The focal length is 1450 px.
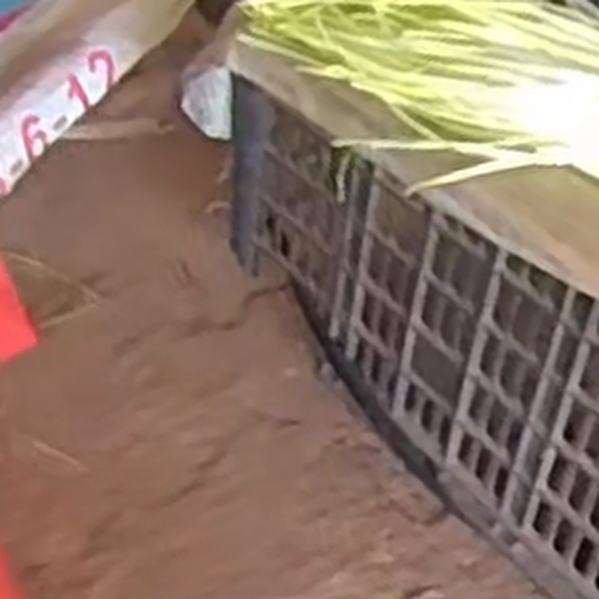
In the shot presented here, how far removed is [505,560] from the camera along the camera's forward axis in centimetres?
111.3

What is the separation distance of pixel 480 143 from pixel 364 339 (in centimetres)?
23.4

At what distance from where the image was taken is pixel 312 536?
1120 millimetres

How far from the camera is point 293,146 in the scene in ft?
3.939

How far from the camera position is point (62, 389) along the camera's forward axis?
1194mm

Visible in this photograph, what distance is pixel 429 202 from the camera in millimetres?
1037

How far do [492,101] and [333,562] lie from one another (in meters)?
0.363

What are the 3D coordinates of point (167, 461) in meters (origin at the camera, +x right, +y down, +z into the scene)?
(-0.106, 0.129, 1.159)

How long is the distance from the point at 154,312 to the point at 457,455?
30.0cm

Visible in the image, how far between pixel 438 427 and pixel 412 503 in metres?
0.062

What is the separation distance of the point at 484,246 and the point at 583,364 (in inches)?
4.07

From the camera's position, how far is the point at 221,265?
1.336 meters

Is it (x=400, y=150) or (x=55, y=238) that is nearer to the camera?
(x=400, y=150)

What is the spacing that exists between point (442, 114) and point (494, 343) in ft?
0.550

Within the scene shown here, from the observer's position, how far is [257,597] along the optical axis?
3.521 feet

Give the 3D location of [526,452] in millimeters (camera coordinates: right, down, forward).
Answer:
(163, 111, 1071)

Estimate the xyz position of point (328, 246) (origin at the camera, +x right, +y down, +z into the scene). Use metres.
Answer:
(0.023, -0.042, 1.169)

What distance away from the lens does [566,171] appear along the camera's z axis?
3.251 ft

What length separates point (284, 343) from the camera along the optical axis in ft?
4.160
